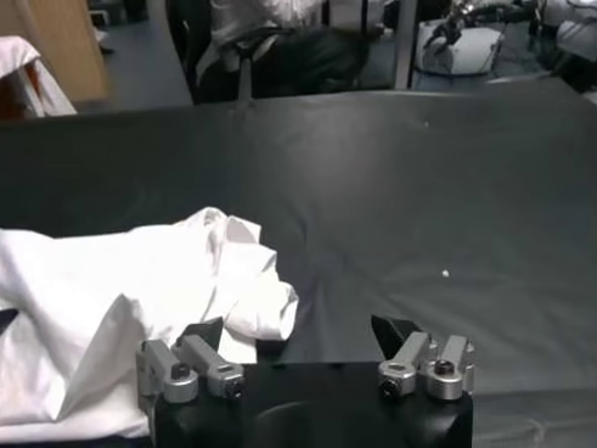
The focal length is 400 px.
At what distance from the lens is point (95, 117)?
64.3 centimetres

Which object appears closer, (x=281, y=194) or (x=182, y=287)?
(x=182, y=287)

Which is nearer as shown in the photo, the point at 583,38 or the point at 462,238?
the point at 462,238

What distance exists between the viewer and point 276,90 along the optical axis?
5.418ft

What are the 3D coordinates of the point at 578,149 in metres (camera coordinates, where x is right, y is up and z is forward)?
(0.332, 0.089, 0.490)

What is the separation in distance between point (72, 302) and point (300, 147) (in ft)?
1.11

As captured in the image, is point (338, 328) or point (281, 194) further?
point (281, 194)

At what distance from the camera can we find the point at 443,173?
470 millimetres

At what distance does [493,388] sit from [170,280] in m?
0.25

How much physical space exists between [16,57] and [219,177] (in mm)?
942

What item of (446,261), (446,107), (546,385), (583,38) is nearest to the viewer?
(546,385)

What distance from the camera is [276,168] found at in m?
0.50

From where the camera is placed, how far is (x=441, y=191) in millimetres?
445

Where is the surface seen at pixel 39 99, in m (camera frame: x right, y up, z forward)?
(-0.796, 0.383, 1.189)

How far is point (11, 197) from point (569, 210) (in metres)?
0.64

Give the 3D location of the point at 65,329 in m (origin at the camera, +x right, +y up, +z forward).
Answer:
(-0.163, -0.073, 0.269)

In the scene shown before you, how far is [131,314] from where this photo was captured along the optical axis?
257 millimetres

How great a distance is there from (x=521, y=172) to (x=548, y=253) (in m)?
0.13

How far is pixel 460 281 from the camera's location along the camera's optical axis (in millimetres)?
352

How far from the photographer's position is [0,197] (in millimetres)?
490

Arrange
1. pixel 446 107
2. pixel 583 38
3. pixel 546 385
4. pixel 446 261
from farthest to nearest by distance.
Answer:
pixel 583 38
pixel 446 107
pixel 446 261
pixel 546 385

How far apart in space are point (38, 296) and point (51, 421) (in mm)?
89

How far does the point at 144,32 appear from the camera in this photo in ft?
12.99
